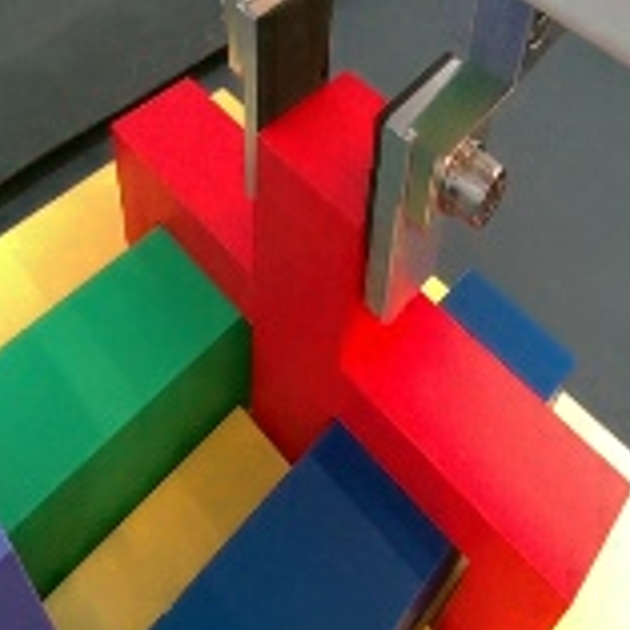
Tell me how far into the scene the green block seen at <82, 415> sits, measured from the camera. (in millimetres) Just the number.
154
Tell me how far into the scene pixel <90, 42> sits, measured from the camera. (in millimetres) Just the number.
329
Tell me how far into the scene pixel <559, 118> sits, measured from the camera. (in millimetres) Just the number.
384
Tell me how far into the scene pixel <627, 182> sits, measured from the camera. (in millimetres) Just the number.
357
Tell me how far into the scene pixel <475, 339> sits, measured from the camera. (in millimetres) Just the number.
178
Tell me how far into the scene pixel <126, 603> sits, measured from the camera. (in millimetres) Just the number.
158
